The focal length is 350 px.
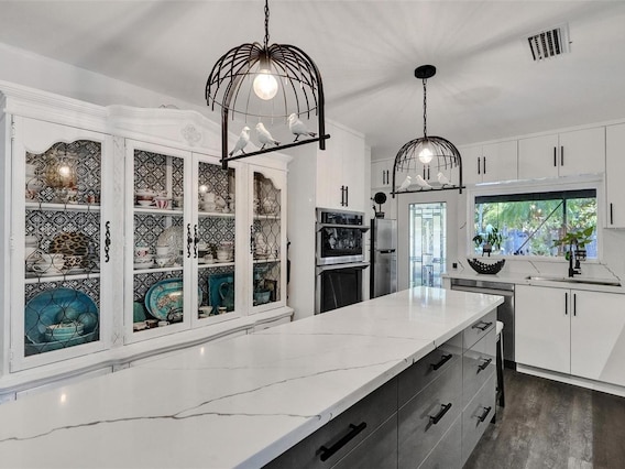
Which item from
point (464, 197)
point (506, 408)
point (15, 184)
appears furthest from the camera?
point (464, 197)

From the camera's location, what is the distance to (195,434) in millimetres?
741

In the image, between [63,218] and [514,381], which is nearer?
[63,218]

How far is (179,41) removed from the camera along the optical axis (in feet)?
6.18

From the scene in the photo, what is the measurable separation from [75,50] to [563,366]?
4.34 meters

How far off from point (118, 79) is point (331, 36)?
1.55 m

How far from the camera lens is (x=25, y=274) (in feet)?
5.70

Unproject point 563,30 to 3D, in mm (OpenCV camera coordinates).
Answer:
(1249, -1014, 1708)

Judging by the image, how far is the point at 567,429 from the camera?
2.35m

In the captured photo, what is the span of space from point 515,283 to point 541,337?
52 centimetres

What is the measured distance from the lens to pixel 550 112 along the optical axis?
286 centimetres

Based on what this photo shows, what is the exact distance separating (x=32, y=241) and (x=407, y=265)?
12.5ft

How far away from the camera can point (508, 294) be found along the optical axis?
131 inches

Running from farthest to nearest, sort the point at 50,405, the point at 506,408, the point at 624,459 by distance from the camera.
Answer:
the point at 506,408, the point at 624,459, the point at 50,405

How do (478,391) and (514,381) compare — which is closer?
(478,391)

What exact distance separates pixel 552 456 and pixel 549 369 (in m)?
1.27

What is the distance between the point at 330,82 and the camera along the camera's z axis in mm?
2342

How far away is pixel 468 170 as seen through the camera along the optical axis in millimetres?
3823

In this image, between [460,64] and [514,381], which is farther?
[514,381]

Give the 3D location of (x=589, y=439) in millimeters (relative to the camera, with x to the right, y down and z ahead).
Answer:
(1801, 1335, 2236)

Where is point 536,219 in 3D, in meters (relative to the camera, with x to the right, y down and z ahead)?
(2.46, -0.16, 3.79)

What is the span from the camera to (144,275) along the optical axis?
2.22 meters

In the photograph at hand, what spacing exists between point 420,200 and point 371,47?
2757 mm
